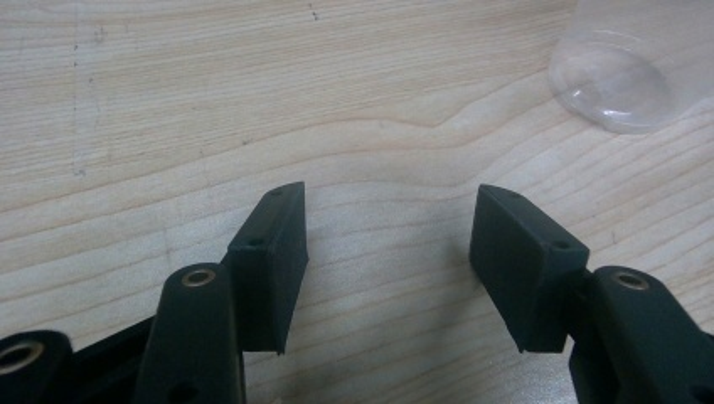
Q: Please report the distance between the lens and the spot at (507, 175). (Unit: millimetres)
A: The spot at (507, 175) sits about 123 mm away.
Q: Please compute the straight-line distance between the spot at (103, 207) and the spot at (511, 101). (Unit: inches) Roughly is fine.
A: I get 6 in.
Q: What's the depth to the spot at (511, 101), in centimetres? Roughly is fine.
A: About 14 cm.
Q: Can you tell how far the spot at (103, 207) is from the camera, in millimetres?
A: Roughly 116 mm from the viewpoint.
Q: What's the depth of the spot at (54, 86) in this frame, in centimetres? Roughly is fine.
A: Around 14 cm.
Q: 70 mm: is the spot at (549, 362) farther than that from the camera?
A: Yes.
